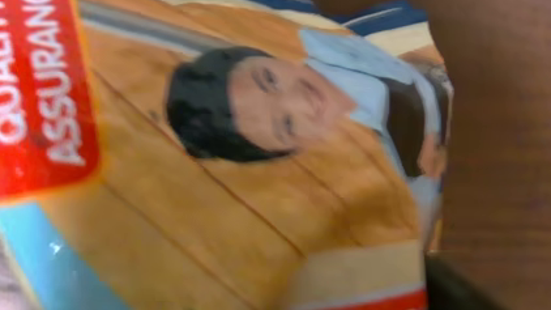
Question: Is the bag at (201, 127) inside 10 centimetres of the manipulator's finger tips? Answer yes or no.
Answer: yes

